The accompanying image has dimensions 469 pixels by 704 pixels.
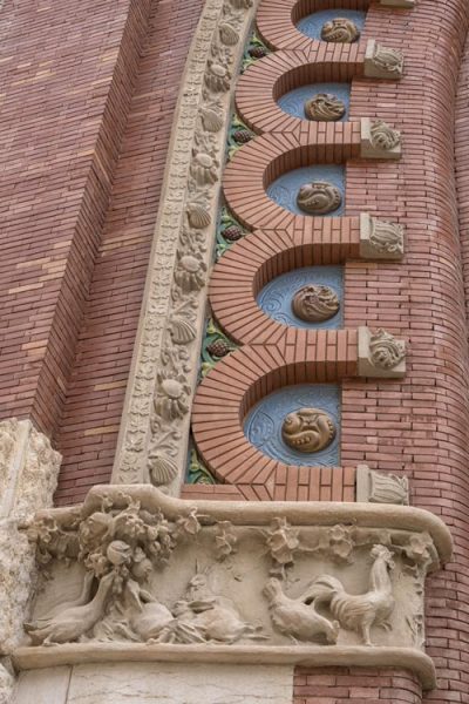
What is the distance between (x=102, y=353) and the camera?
449 inches

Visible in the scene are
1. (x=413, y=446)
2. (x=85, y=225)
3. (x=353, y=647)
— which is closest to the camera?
(x=353, y=647)

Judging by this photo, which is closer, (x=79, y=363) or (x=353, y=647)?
(x=353, y=647)

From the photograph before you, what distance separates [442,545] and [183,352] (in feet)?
7.25

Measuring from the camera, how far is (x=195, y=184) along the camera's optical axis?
12407mm

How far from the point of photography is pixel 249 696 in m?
8.51

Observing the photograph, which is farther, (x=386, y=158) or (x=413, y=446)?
(x=386, y=158)

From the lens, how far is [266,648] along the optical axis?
866 centimetres

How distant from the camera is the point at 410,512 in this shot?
30.3ft

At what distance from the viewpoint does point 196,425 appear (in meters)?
10.5

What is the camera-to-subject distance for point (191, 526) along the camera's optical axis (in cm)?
930

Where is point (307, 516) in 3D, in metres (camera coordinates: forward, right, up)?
(9.25, 0.35, -0.79)

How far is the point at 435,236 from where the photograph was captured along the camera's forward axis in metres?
12.0

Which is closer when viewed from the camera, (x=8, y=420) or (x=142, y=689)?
(x=142, y=689)

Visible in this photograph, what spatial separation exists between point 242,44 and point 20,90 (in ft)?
5.51

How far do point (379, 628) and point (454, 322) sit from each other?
2956 millimetres

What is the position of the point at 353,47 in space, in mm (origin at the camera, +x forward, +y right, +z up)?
(14300, 881, 2252)

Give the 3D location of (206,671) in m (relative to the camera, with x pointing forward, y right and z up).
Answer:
(8.68, -0.12, -1.44)

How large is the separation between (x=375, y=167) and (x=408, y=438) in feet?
10.0

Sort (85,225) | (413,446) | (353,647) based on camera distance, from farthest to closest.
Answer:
1. (85,225)
2. (413,446)
3. (353,647)

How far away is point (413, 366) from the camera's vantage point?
1083 centimetres

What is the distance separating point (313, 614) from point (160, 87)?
6.28 m

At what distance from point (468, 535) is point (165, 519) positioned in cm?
162
